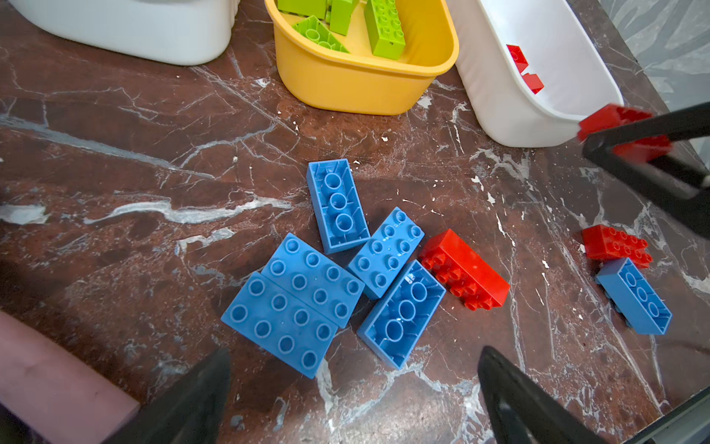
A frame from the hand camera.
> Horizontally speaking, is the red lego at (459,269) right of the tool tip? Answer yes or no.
Yes
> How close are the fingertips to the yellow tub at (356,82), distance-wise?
18.8 centimetres
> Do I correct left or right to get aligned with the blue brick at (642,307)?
Right
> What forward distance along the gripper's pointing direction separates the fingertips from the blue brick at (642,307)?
11.5 centimetres
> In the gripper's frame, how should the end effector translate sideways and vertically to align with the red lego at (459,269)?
Right 8.3 centimetres; down 2.9 centimetres
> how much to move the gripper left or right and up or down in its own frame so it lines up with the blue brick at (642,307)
Right 28.1 centimetres; down 9.0 centimetres
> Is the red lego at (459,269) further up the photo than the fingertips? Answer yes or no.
Yes
